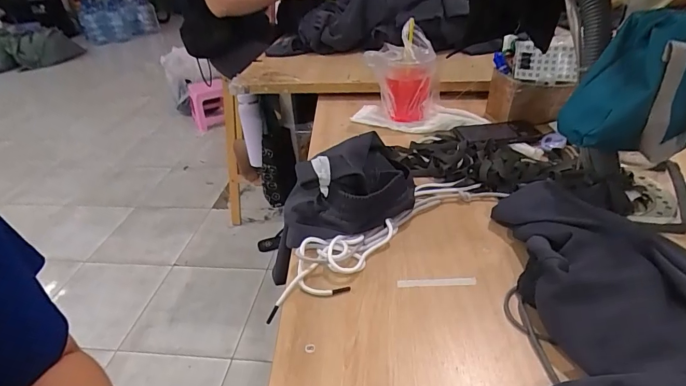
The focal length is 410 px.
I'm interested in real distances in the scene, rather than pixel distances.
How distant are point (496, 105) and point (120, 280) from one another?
156.8 cm

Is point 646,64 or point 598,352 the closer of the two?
point 598,352

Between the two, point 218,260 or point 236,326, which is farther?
point 218,260

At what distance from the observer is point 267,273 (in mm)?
1624

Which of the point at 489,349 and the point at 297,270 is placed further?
the point at 297,270

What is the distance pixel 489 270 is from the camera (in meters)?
0.530

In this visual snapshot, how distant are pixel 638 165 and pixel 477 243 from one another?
1.178 feet

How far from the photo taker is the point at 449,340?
1.469ft

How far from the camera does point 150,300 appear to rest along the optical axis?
1573 mm

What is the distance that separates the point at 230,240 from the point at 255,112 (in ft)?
2.372

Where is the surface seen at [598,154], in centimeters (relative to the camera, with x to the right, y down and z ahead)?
(37.0, -5.5, 59.0)

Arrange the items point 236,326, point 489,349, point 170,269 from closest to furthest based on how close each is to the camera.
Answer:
point 489,349
point 236,326
point 170,269

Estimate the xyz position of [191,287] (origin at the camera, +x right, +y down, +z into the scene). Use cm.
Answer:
(-58.9, 36.8, 158.7)

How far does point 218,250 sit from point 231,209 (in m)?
0.270

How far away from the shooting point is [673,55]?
0.443m

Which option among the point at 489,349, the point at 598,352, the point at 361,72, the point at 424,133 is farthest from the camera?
the point at 361,72

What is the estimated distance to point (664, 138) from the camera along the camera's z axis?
518 millimetres

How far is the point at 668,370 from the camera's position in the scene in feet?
1.194

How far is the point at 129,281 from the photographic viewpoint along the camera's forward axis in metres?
1.658

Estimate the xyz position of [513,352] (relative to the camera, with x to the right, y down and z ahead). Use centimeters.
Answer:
(18.0, 16.8, 42.8)

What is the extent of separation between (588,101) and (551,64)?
0.334 m

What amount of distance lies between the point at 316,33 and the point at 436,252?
0.947 m

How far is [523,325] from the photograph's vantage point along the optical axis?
17.91 inches
